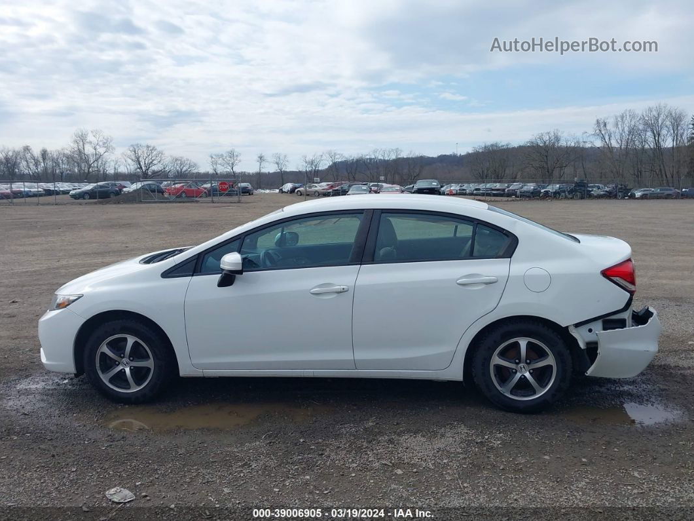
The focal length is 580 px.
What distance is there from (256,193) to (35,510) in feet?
247

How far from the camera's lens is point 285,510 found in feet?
10.5

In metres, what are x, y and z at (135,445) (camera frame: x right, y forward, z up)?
(-1.46, 4.00, -1.28)

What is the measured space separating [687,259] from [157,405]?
12.0m

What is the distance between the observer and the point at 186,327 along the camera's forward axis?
178 inches

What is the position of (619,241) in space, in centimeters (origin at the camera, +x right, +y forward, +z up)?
(238, 507, 17)

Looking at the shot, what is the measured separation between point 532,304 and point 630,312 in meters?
0.80

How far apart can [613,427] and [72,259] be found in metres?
12.3

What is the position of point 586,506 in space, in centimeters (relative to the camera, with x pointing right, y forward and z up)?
(132, 319, -135)

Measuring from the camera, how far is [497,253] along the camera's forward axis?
442cm

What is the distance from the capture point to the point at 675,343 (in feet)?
20.1

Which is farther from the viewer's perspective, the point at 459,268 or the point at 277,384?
the point at 277,384

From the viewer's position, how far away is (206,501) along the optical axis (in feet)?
10.8

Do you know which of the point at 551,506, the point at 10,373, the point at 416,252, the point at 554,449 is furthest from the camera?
the point at 10,373

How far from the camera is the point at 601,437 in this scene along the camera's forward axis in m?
4.02

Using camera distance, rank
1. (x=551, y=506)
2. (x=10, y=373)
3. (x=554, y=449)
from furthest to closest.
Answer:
1. (x=10, y=373)
2. (x=554, y=449)
3. (x=551, y=506)

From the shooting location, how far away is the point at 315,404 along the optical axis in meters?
4.68

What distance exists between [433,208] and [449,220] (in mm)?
163

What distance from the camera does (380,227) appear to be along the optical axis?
459 centimetres

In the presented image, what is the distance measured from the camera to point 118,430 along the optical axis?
4.27 meters

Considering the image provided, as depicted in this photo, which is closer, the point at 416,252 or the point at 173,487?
the point at 173,487

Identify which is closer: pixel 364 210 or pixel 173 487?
pixel 173 487

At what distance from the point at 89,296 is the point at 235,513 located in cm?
232
